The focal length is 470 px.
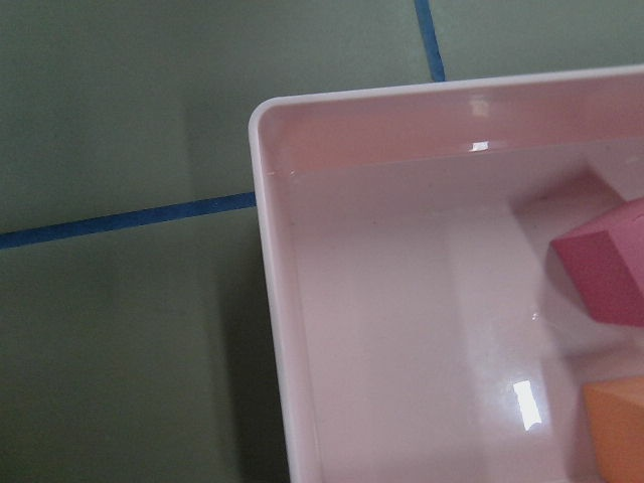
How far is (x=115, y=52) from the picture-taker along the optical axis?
1.066ft

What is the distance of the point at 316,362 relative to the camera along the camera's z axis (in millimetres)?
306

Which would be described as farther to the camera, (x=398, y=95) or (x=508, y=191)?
(x=508, y=191)

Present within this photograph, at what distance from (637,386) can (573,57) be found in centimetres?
22.5

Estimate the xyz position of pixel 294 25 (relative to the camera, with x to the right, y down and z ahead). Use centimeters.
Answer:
(-2.0, -15.4, 33.0)

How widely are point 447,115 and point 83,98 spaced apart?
0.244 m

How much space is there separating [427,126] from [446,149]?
0.167 ft

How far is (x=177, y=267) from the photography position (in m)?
0.312

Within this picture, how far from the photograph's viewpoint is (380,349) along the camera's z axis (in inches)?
12.09

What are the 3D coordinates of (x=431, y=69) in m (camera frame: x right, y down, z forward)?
(0.076, -0.122, 0.329)

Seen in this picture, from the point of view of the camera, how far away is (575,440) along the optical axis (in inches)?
11.94

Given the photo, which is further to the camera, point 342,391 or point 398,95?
point 342,391

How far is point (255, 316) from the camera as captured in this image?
12.17 inches

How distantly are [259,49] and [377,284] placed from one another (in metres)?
0.182

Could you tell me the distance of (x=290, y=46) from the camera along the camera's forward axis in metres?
0.328

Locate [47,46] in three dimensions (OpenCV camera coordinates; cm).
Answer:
(-19.1, -13.8, 32.4)

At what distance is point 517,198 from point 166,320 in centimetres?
24.9

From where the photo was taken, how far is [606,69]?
22.5 cm

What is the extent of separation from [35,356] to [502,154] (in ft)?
1.112

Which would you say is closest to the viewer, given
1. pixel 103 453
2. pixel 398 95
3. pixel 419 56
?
pixel 398 95

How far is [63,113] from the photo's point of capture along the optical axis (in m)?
0.320

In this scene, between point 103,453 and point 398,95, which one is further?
point 103,453

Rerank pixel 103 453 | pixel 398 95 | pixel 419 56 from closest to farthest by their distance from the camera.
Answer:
pixel 398 95
pixel 103 453
pixel 419 56
